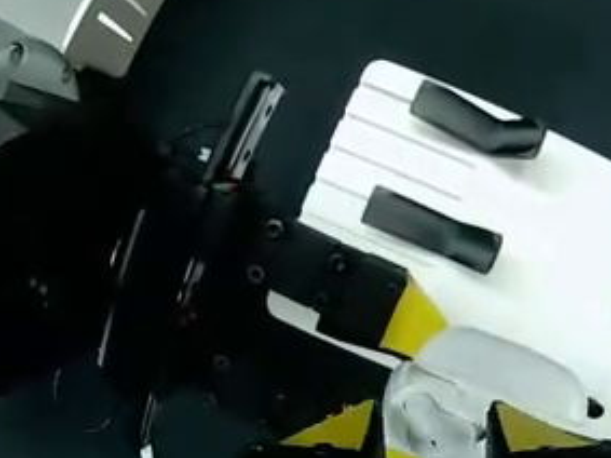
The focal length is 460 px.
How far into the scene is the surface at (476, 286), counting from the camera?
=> 0.234 meters
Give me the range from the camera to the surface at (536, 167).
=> 0.226 meters
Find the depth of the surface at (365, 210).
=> 0.225 meters
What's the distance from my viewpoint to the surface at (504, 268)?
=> 0.230 meters
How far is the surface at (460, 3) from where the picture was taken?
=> 0.246 meters
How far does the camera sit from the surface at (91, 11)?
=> 0.233 meters
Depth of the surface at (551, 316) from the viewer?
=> 0.223 meters
